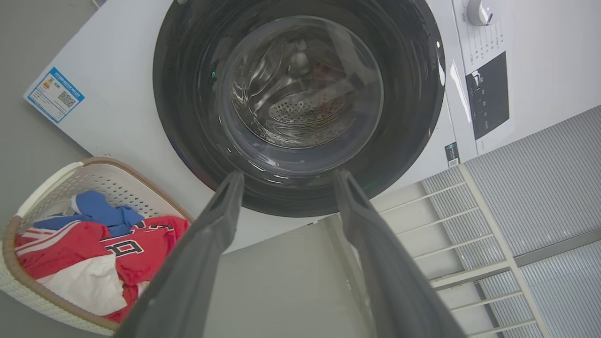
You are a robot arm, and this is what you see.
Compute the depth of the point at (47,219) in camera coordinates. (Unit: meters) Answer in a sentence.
Its depth is about 0.355 m.
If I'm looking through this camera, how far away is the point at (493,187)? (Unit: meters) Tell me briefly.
1.760 m.
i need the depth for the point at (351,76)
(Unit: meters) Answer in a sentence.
I'd estimate 0.426 m.
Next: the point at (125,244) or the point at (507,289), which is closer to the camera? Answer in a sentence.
That would be the point at (125,244).
